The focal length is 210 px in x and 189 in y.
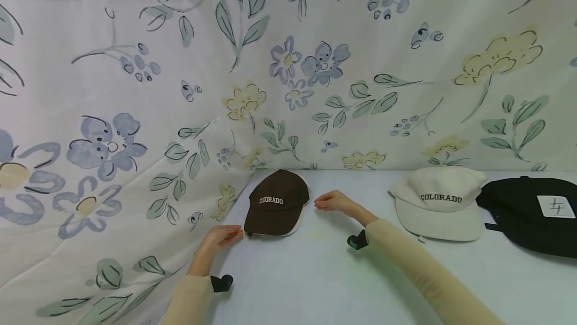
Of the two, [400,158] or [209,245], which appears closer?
[209,245]

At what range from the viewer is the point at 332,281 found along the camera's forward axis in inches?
18.17

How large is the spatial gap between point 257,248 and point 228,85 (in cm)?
48.3

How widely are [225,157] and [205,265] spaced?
0.324 metres

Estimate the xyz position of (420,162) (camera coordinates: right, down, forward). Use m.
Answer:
(0.407, -0.001, 0.651)

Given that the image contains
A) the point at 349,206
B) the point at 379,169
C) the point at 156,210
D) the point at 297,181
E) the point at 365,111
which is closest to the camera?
the point at 156,210

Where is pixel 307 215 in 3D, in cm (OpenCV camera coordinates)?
(5.4, 17.2, 61.8)

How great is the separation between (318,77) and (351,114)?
14.0cm

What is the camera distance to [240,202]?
28.63 inches

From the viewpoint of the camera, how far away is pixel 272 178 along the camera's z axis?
658 millimetres

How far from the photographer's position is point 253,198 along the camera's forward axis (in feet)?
2.191

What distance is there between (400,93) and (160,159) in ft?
1.875

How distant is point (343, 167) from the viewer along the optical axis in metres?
0.746

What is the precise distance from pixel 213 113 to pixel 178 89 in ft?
0.391

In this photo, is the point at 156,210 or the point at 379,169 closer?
the point at 156,210

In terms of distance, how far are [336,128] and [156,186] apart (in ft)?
1.562

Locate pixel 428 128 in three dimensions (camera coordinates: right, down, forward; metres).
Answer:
(0.374, -0.103, 0.565)

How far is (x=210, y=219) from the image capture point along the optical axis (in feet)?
1.991

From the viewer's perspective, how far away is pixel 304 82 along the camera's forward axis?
0.528 m

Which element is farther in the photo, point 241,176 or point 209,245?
point 241,176

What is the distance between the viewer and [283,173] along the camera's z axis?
65.6 cm

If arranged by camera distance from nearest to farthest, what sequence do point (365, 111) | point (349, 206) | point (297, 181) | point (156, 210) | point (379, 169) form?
point (156, 210)
point (349, 206)
point (365, 111)
point (297, 181)
point (379, 169)

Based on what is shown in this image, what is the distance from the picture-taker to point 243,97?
21.99 inches
